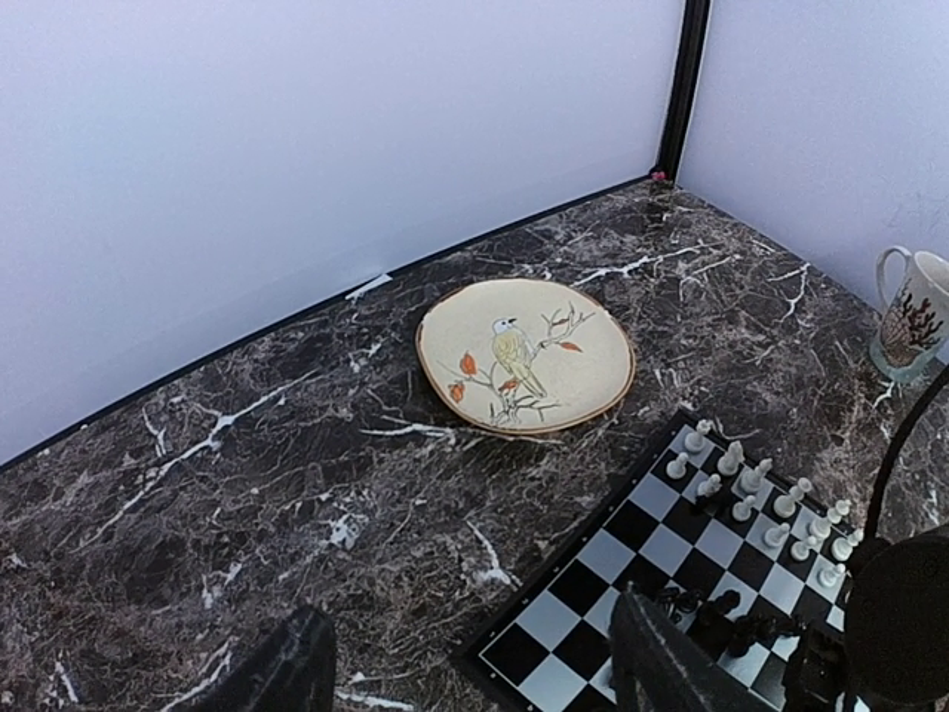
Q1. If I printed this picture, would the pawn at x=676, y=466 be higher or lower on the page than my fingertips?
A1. higher

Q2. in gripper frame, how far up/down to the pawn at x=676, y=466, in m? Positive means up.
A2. -0.142

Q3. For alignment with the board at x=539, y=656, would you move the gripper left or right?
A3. right

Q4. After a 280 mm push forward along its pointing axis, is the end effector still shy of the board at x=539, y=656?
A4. no

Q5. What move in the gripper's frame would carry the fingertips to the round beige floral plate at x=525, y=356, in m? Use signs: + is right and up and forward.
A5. (0.054, -0.104, 0.370)

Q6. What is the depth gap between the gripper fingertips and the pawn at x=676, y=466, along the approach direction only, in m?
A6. 0.243

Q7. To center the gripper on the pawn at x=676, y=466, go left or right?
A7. right

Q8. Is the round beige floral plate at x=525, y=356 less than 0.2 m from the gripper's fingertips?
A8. no

